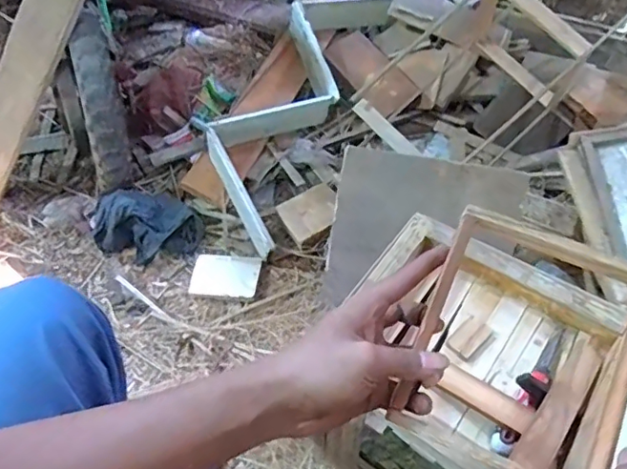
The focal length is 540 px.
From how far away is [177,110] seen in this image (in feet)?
4.198

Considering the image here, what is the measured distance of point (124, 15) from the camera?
136.3 centimetres

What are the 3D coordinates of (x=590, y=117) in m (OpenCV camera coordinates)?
(0.566, -0.239, 1.108)

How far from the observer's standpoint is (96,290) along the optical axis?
1.021 meters

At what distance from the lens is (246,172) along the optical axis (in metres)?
1.136

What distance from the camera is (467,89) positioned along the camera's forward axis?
3.947 feet

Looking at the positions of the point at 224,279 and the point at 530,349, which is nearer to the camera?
the point at 530,349

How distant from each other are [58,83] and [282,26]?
0.549m

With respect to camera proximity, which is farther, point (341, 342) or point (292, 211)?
point (292, 211)

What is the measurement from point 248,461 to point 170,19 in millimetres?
1200

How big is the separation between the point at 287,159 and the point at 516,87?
494mm

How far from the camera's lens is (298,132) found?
1.177 m

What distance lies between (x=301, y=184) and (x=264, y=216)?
10.2 cm

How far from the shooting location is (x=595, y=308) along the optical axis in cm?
60.3

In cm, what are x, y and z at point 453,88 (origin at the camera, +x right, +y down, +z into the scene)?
(30.9, -32.2, 119.1)

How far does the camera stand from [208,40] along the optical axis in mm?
1362

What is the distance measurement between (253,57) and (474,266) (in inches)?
35.51

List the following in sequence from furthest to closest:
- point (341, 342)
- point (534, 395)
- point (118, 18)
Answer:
point (118, 18)
point (534, 395)
point (341, 342)

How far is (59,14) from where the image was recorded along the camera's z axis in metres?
0.949

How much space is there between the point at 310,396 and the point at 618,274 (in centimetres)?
24.2

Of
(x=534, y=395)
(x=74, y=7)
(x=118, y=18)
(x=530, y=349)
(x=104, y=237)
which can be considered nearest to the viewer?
(x=534, y=395)

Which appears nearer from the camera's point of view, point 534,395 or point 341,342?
point 341,342

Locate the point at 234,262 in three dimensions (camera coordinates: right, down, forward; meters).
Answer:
(-0.149, 0.053, 1.029)
